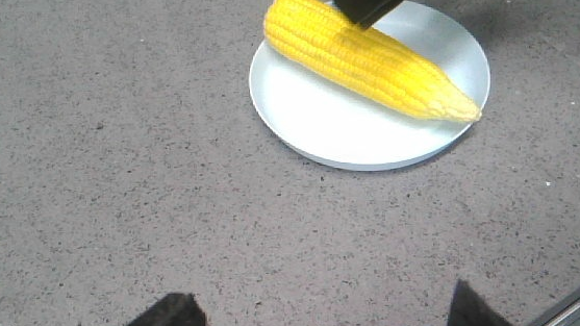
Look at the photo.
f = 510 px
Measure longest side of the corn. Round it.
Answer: Approximately 18 cm.
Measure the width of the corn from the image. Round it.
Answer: It's about 4 cm across.
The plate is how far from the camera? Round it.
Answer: Approximately 38 cm.
